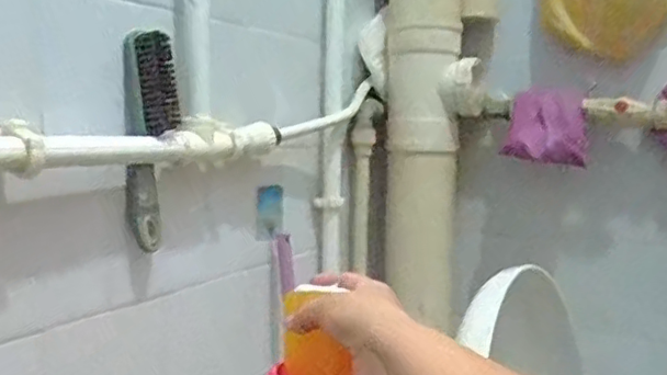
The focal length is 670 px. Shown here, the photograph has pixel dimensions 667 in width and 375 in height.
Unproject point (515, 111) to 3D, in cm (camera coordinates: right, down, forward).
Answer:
(29.4, -12.3, 108.5)

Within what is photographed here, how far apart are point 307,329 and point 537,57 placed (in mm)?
824

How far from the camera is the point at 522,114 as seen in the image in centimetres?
107.2

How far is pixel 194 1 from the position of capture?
709mm

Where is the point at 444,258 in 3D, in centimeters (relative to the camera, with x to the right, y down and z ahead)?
(18.7, 11.9, 112.2)

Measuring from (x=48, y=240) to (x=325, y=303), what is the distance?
0.280 meters

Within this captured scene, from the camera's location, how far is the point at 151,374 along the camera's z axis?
2.313ft

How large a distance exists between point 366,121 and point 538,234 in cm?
34.7

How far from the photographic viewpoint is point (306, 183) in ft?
3.207

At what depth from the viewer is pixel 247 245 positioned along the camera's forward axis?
854 millimetres

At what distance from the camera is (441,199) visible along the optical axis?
110.4cm

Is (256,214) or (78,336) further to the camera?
(256,214)

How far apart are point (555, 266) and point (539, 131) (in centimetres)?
24.8

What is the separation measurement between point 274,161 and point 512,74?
0.537 m

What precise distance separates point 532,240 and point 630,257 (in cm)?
15.8

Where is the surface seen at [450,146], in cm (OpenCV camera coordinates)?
(18.9, -6.7, 108.5)

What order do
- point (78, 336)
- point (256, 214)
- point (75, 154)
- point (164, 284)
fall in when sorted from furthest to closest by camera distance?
point (256, 214) > point (164, 284) > point (78, 336) > point (75, 154)

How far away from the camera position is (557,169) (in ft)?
3.488

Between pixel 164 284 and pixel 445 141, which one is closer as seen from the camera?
pixel 164 284

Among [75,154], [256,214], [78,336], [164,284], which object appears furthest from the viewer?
[256,214]

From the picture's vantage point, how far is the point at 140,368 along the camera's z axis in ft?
2.278

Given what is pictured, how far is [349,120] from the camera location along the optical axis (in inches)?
41.23
